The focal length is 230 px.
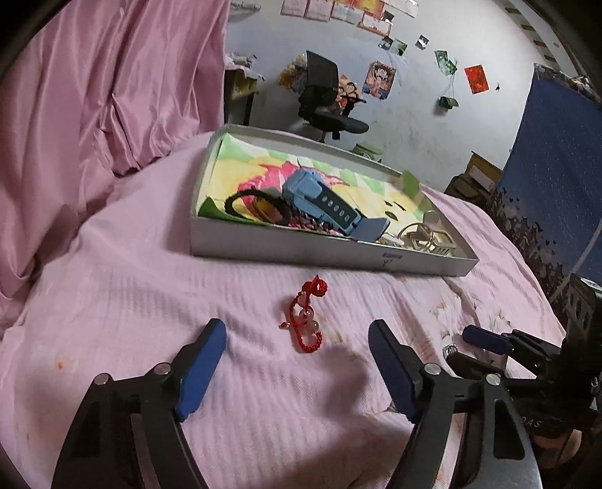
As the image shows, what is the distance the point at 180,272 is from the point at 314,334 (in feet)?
0.303

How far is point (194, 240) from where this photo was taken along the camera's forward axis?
145 mm

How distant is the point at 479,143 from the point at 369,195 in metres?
2.820

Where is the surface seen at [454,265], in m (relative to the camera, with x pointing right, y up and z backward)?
(0.189, -0.004, -0.231)

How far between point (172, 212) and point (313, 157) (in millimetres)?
262

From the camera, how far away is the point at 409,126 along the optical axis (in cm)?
179.5

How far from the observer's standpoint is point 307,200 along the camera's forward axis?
18.1cm

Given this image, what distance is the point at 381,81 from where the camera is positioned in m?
1.503

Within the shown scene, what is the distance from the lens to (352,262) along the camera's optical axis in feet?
0.616

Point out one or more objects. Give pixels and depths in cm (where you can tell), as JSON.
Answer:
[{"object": "blue watch", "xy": [320, 199], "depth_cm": 17.7}, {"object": "black office chair", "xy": [324, 102], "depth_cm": 144.6}, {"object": "blue cloth", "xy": [557, 177]}, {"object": "black hair band", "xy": [248, 205]}, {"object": "shallow grey box", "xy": [286, 254], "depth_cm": 16.7}]

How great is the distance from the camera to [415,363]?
0.073 metres

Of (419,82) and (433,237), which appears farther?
(419,82)

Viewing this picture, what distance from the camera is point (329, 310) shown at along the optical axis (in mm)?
148

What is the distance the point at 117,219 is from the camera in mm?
156

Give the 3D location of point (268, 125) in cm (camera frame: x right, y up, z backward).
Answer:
(-25.2, 120.4, -178.5)

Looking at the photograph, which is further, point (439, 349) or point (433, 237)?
point (433, 237)

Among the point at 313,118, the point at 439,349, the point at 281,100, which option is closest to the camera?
the point at 439,349

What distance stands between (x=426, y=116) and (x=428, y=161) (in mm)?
521
